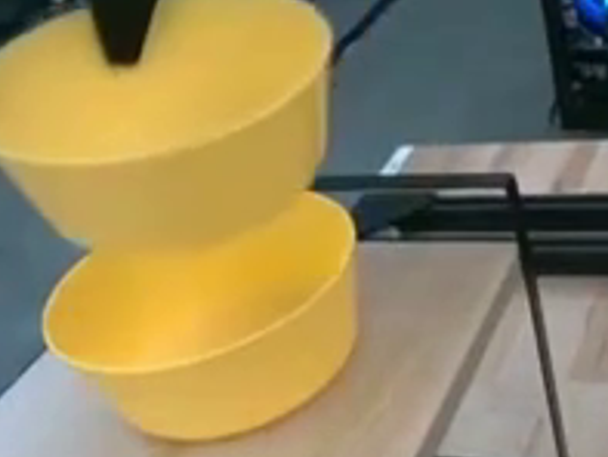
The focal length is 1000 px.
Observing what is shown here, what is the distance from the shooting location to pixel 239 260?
1.350 feet

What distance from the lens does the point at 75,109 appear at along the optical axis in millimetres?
397

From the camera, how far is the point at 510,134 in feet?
9.112

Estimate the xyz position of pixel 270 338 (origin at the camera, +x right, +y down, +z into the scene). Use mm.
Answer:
(-10, 37, 347)

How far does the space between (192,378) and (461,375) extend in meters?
0.098

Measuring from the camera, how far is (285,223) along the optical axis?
0.407 m

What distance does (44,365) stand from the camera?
1.510 feet

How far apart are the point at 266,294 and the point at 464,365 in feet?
0.280

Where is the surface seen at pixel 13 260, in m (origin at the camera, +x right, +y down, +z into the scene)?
(-0.750, 0.099, 2.932)

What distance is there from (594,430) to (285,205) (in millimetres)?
266

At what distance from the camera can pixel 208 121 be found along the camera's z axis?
406mm

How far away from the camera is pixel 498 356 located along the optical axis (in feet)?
1.986

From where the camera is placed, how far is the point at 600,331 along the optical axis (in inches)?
23.44

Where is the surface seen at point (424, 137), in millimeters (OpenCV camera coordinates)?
(349, -259, 2906)

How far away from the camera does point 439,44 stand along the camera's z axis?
3496 millimetres

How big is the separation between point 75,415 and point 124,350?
4.6cm
